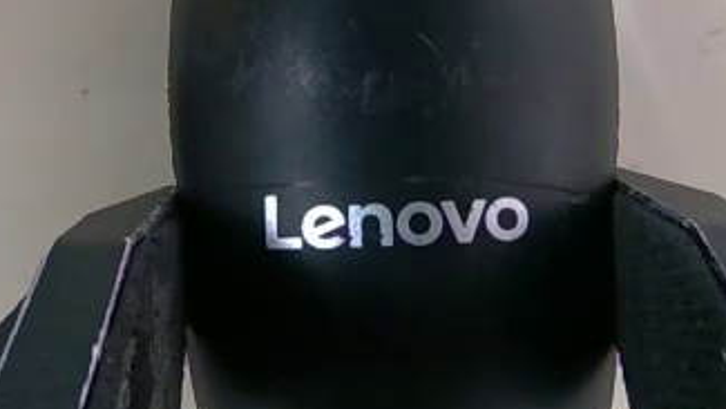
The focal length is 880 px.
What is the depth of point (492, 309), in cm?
8.4
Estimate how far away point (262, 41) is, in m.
0.09
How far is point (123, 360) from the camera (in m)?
0.07
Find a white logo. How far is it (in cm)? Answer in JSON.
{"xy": [421, 222], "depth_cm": 8.3}
